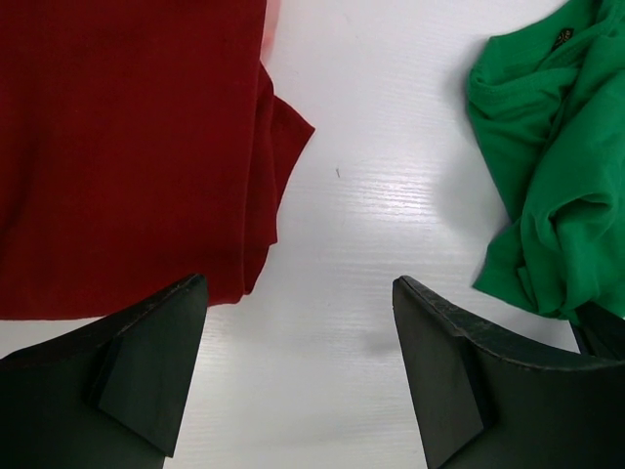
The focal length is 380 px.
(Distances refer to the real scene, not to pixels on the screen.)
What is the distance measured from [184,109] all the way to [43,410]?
159 mm

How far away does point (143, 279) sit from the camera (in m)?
0.197

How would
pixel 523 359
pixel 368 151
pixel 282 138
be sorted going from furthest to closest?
pixel 368 151 → pixel 282 138 → pixel 523 359

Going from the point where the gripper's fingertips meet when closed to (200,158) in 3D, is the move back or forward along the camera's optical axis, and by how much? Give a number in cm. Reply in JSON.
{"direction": "forward", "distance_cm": 4.6}

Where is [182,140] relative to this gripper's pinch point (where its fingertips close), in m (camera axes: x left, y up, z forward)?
(0.061, 0.066, 0.042)

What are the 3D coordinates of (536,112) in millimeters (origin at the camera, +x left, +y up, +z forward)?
(-156, 89, 266)

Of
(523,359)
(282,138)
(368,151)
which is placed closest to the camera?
(523,359)

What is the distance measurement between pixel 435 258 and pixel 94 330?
244 mm

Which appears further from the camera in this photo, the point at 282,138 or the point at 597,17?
the point at 597,17

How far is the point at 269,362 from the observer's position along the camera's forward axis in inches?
10.79

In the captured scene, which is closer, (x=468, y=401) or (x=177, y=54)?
(x=468, y=401)

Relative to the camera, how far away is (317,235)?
0.271 m

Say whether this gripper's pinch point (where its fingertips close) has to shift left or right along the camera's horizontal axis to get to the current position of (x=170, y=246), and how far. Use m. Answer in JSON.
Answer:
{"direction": "left", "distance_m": 0.069}

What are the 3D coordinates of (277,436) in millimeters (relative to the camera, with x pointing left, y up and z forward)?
(28, -145, 281)

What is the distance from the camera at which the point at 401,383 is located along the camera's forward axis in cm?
29.4

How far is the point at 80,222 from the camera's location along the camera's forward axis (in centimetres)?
18.6

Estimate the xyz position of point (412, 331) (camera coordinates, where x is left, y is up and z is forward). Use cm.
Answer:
(-3.1, -2.9, 12.2)

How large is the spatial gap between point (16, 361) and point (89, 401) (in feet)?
0.050

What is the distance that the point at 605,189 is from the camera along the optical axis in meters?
0.231

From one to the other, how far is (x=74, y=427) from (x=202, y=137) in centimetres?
15.3

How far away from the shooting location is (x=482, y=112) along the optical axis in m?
0.264

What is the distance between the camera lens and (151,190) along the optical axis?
191 millimetres

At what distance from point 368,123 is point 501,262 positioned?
0.148 meters

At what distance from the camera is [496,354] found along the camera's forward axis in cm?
7.2

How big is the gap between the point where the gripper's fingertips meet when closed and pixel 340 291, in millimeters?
132

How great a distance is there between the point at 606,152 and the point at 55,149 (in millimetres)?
312

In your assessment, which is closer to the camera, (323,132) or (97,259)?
(97,259)
